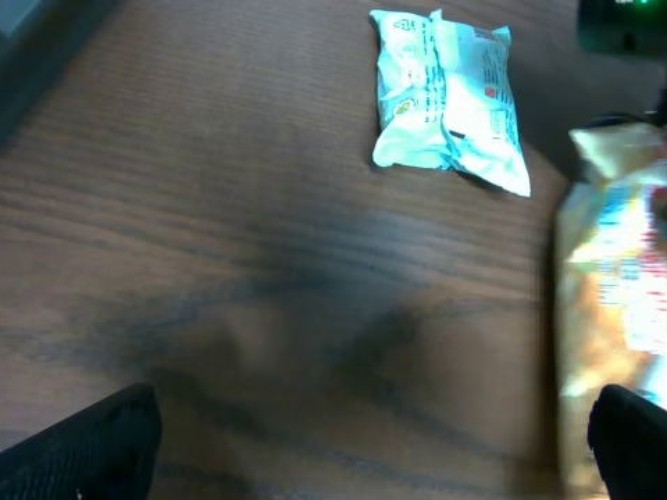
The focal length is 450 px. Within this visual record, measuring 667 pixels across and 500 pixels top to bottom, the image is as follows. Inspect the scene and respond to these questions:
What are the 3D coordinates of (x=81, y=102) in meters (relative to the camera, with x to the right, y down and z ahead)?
(-0.117, -0.069, 0.219)

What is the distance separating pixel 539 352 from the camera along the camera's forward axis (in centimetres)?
20.4

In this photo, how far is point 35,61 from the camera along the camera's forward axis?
203mm

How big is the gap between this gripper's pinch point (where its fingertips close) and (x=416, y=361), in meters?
0.105

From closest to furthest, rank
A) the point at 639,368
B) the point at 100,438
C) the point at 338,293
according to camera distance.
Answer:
the point at 100,438, the point at 639,368, the point at 338,293

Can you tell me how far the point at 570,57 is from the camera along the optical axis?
11.23 inches

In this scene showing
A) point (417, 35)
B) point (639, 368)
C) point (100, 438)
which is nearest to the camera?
point (100, 438)

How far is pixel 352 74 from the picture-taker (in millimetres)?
250

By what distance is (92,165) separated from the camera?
0.208m

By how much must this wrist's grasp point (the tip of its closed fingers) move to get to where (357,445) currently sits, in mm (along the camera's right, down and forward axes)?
(3, 44, 83)

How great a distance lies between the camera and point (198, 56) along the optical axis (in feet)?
0.784

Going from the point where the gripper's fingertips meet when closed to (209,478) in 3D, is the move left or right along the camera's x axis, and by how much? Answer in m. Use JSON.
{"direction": "left", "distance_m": 0.052}

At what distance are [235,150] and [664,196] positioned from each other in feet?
0.620

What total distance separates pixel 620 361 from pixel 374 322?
0.322 feet

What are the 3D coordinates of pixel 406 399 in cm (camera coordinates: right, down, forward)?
(3.1, 6.3, 18.7)

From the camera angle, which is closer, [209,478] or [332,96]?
[209,478]

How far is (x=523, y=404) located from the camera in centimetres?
19.3

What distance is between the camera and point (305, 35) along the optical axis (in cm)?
25.6

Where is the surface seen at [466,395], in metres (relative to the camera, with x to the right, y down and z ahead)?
(0.058, 0.063, 0.192)

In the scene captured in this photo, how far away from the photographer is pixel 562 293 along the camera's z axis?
0.621ft

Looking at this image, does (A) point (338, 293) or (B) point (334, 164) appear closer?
(A) point (338, 293)

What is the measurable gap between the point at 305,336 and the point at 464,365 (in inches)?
2.83

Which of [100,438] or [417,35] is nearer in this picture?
[100,438]

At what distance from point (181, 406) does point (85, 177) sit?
0.108 meters

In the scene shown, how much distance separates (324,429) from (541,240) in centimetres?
14.4

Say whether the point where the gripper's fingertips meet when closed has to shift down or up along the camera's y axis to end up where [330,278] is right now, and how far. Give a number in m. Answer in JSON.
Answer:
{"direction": "up", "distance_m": 0.021}

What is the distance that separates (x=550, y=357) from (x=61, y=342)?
207 mm
